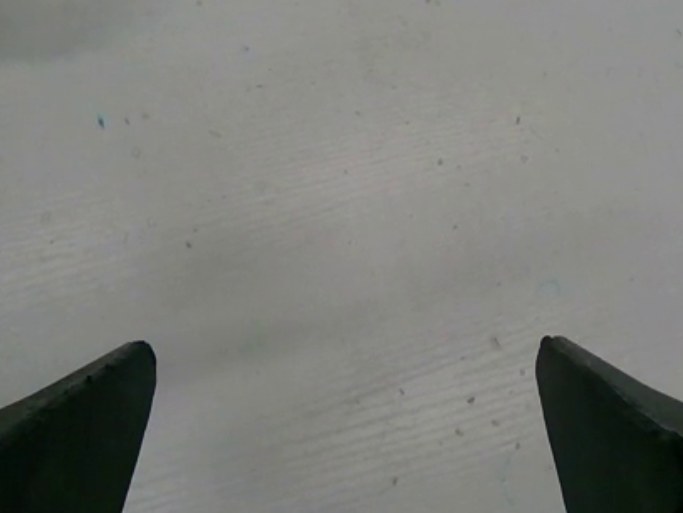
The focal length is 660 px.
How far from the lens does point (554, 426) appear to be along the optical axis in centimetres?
13.5

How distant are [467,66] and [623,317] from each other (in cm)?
14.3

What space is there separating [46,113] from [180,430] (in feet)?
0.473

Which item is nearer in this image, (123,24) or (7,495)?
(7,495)

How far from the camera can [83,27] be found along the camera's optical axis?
0.280 metres

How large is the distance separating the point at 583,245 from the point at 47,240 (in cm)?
24.0

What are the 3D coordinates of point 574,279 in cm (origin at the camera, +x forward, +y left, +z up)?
(30.8, -11.2, -1.1)

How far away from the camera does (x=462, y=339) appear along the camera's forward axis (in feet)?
0.984

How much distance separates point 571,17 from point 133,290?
242mm

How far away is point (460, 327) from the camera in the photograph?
30.0cm

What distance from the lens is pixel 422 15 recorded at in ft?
0.988

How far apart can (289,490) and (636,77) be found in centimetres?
25.8

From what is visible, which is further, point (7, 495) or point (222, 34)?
point (222, 34)

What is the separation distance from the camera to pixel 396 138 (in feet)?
0.978

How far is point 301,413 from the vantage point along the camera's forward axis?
0.949 ft

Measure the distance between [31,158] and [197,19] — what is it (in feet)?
0.300

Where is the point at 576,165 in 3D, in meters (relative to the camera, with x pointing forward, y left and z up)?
(0.310, -0.114, 0.044)

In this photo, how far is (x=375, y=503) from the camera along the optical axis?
293 mm

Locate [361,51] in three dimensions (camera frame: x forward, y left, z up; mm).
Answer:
(297, -9, 94)

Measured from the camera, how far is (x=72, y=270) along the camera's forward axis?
278mm
